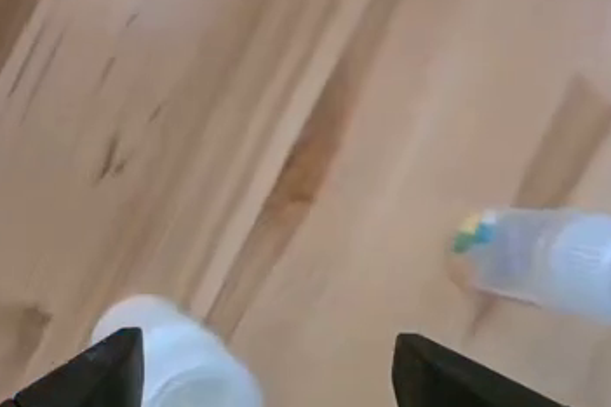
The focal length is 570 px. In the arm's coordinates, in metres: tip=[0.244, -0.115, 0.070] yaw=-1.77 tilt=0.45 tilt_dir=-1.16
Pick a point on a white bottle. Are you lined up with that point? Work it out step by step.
White bottle: pixel (575, 261)
Going straight down, the gripper lands at: (167, 301)
Error right in the image ≈ 0.115 m
Error up in the image ≈ 0.013 m
Image right, in the arm's axes = (cos(yaw), sin(yaw)) = (cos(-1.77), sin(-1.77)) = (-0.198, -0.980)
Image up, in the arm's axes = (-sin(yaw), cos(yaw)) = (0.980, -0.198)
Move = error right × image right + error up × image up = 0.115 × (-0.198, -0.980) + 0.013 × (0.980, -0.198) = (-0.010, -0.115) m
New position = tip + move = (0.244, -0.115) + (-0.010, -0.115) = (0.234, -0.230) m
Distance to move = √((-0.010)² + (-0.115)²) = 0.115 m
Lined up (within 0.02 m)? 0.115 ≥ 0.02, so no
